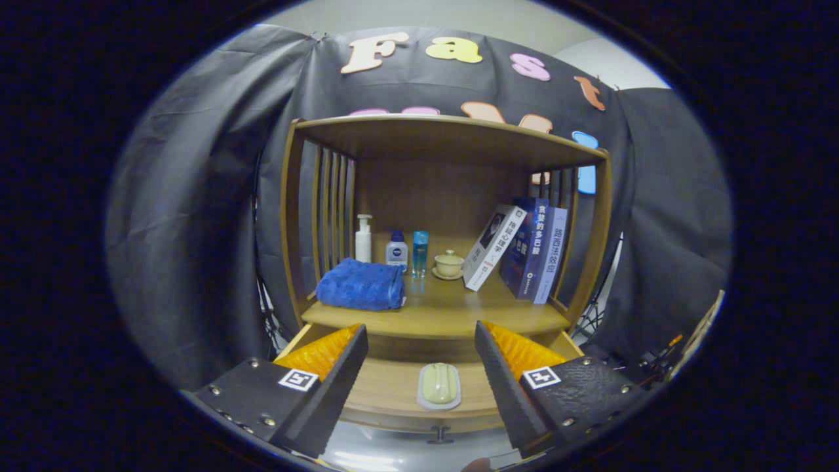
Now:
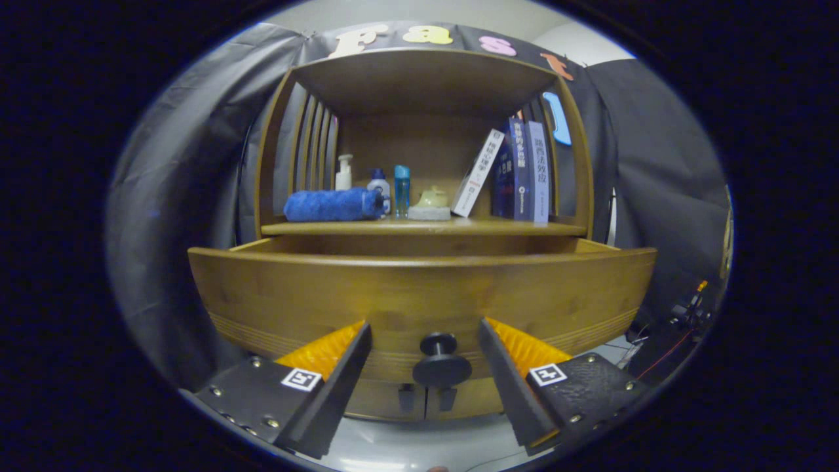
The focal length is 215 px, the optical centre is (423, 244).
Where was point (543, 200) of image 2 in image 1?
[546, 287]
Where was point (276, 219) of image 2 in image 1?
[310, 302]
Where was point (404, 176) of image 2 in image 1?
[422, 242]
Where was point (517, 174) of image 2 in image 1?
[529, 260]
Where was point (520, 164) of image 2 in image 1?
[535, 251]
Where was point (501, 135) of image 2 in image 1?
[523, 213]
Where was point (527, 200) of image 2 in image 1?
[532, 283]
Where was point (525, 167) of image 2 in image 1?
[538, 255]
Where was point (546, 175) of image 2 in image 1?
[555, 265]
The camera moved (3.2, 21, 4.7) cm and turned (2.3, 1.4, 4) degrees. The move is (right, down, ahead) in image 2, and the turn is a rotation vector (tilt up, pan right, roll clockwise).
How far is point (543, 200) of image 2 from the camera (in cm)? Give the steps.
Match in image 1: (546, 287)
Lens distortion: too large to triangulate
Depth ≈ 37.8 cm
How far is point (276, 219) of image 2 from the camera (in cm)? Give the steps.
Match in image 1: (310, 302)
Lens distortion: too large to triangulate
Depth ≈ 30.7 cm
